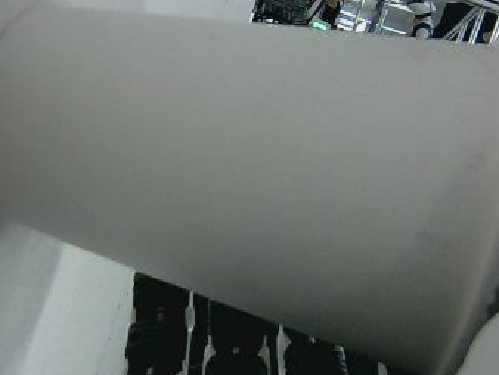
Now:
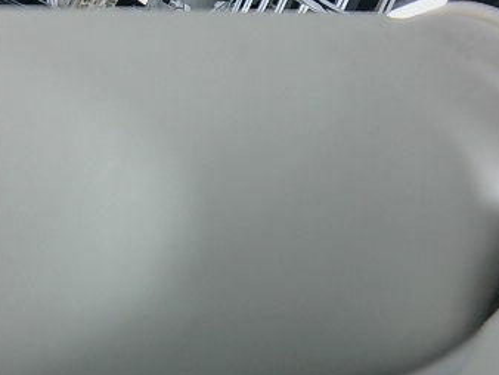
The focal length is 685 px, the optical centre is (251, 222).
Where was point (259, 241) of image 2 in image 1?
out of view
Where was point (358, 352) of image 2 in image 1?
out of view
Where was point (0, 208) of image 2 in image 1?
out of view
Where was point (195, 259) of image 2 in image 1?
out of view
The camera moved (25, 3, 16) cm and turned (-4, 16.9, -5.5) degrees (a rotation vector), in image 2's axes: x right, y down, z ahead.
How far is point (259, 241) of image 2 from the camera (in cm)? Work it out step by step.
Same point in image 1: out of view, so can't triangulate
Depth by eye ≈ 9.1 cm
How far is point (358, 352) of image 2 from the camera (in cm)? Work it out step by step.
Same point in image 1: out of view, so can't triangulate
Depth by eye ≈ 9.7 cm
